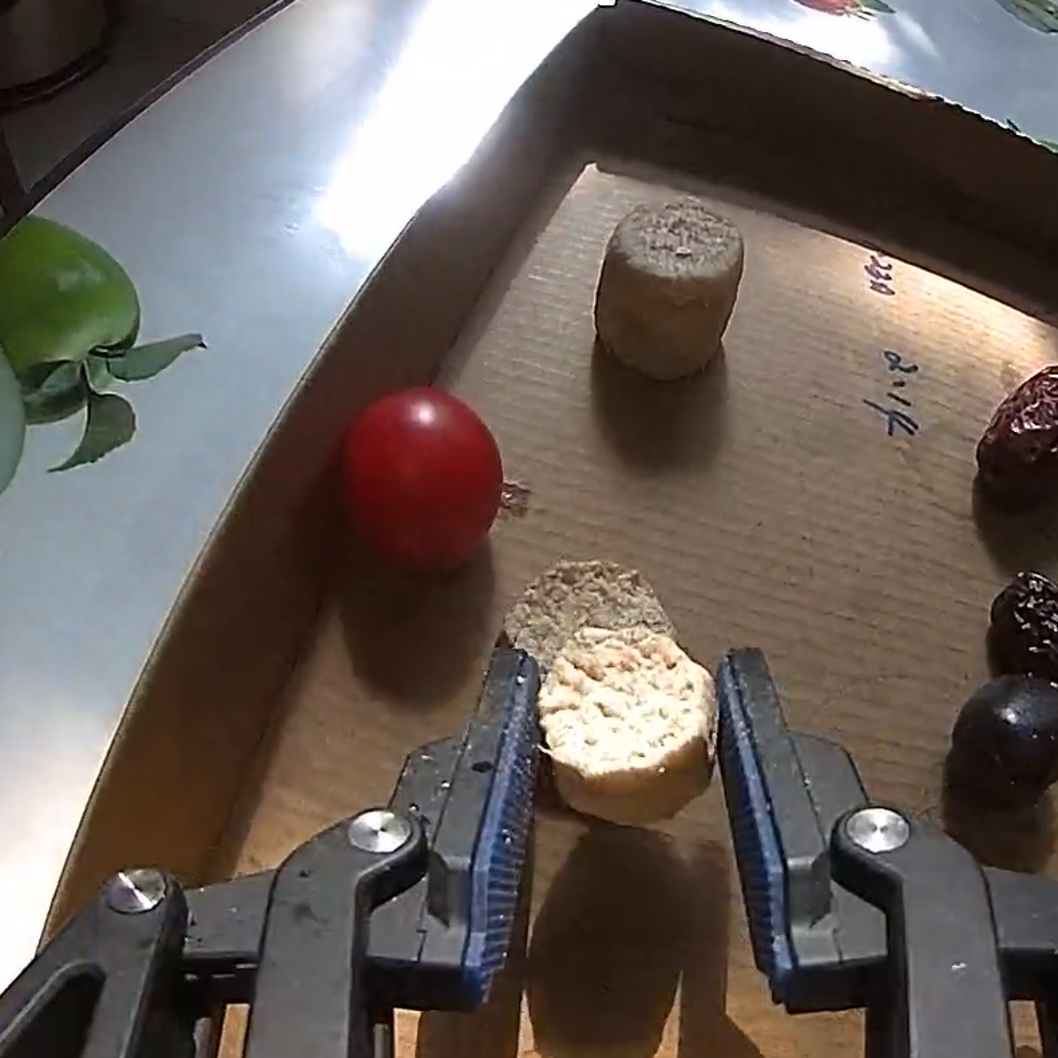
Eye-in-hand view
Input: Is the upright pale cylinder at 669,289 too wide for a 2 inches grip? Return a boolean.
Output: False
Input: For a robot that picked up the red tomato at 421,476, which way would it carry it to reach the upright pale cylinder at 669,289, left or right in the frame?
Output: Right
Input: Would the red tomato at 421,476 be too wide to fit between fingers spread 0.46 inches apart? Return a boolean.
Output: True
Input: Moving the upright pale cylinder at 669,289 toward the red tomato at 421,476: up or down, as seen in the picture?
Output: Down
